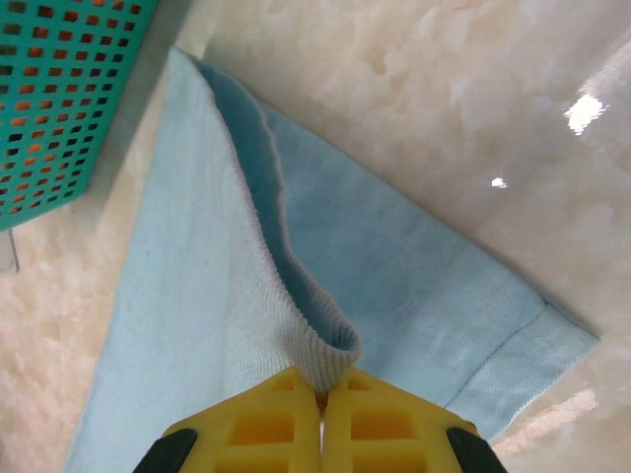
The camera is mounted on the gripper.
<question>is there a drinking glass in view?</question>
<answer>No, none in view.</answer>
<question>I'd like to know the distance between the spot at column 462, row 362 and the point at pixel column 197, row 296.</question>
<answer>About 17 cm.</answer>
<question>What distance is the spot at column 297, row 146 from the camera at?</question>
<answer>About 21 cm.</answer>
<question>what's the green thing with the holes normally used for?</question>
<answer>It looks like a basket, normally used for holding or carrying items.</answer>
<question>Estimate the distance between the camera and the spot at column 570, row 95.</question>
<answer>About 15 cm.</answer>
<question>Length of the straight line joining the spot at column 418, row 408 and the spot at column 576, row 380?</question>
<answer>About 15 cm.</answer>
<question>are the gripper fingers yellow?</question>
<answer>Yes, the gripper fingers are yellow.</answer>
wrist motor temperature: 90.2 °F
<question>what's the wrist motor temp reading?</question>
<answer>90.2 °F</answer>
